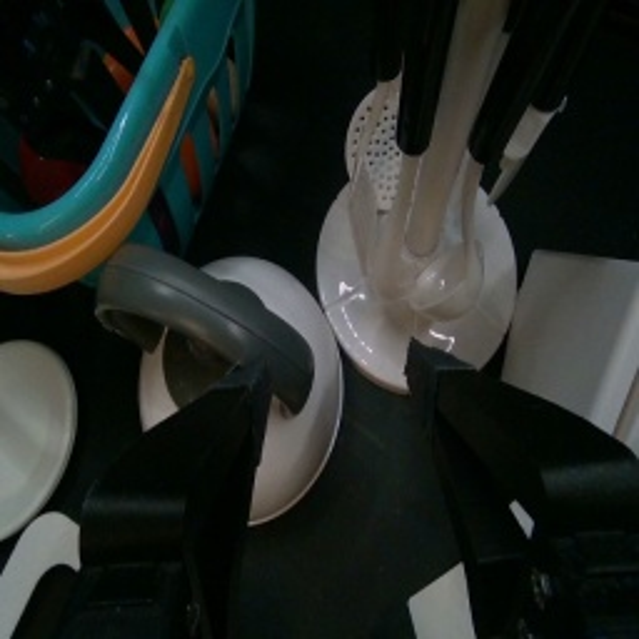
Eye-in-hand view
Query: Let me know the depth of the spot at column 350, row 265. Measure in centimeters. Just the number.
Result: 27.2
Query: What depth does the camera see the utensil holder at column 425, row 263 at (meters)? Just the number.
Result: 0.221
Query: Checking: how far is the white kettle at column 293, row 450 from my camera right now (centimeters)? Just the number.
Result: 20.4
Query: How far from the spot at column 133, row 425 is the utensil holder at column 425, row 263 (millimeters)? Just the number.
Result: 204
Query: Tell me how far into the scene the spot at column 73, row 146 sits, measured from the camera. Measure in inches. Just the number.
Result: 11.1
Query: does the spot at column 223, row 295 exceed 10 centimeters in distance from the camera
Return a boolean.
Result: True
